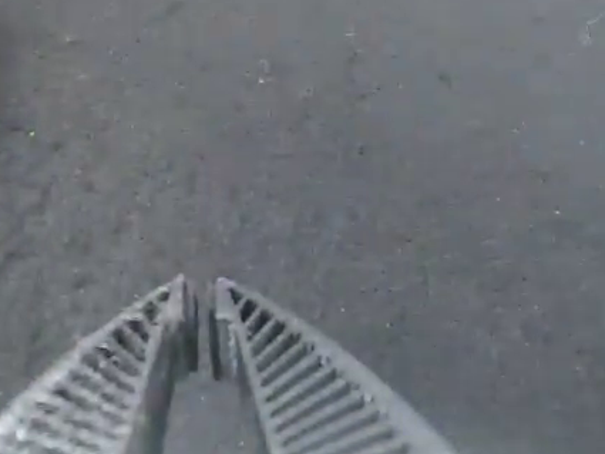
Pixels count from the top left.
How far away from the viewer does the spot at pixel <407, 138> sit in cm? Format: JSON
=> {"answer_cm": 25.5}
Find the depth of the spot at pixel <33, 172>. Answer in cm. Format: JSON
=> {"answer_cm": 23.3}
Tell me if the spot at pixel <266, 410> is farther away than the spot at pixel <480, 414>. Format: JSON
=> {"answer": false}
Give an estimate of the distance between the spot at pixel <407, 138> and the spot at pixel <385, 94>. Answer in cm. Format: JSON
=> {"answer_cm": 2.3}
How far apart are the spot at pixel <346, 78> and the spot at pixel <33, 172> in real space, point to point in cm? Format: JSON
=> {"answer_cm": 13.1}
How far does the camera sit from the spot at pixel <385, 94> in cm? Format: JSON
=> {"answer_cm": 26.6}
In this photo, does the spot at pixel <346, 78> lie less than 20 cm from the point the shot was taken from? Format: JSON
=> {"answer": false}
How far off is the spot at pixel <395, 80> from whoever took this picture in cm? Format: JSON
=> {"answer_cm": 27.0}
